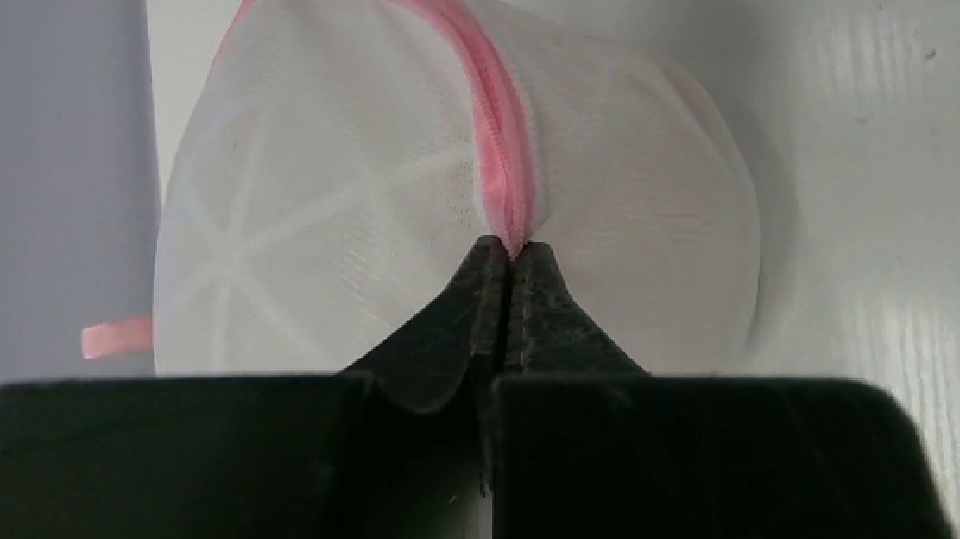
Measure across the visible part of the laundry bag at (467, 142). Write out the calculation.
Real size ≈ 20.1 cm
Opposite edges: (182, 142), (732, 142)
Apparent size = 732 - 182 = 550 px
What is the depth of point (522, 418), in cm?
3.3
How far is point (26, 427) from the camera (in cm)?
3.2
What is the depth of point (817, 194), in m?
0.262
